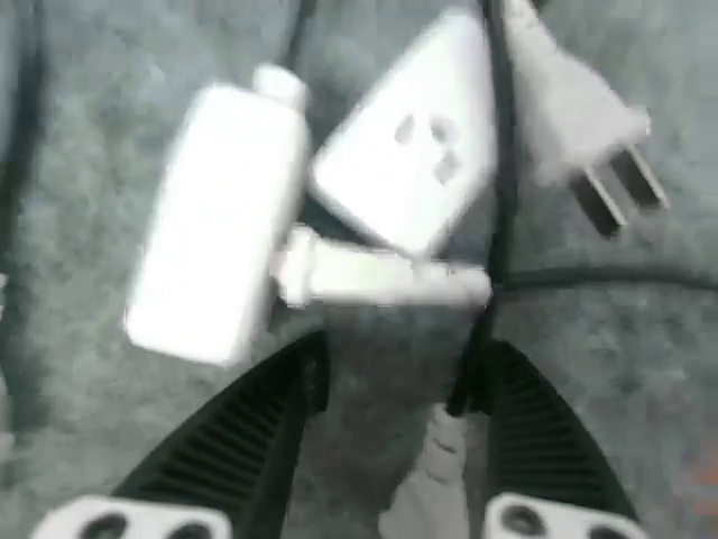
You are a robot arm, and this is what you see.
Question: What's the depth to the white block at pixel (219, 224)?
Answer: 89 millimetres.

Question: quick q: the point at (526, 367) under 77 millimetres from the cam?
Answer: No.

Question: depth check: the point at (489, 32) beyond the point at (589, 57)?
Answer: No.

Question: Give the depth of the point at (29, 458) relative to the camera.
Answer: 111 millimetres.

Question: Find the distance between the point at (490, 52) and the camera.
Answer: 108 millimetres.

